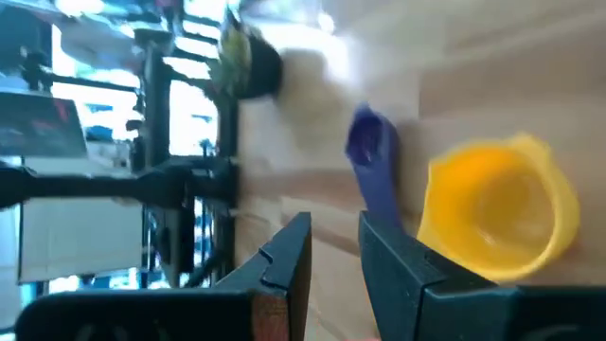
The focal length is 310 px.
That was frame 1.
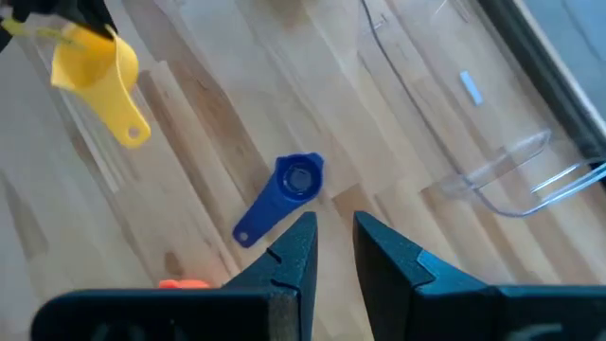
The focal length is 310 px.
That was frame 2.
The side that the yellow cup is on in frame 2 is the left.
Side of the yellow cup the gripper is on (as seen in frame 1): left
